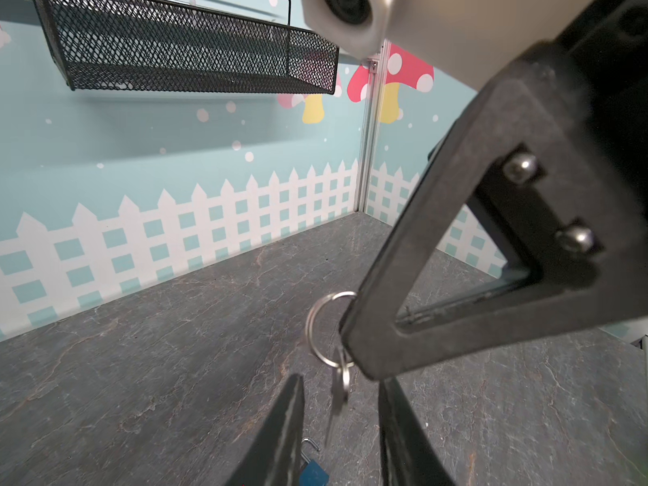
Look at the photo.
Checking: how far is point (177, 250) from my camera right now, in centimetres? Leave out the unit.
59.4
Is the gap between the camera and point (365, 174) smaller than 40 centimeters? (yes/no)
no
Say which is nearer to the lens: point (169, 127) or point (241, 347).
point (241, 347)
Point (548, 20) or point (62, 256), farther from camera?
point (62, 256)
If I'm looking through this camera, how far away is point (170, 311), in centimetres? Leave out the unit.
49.0
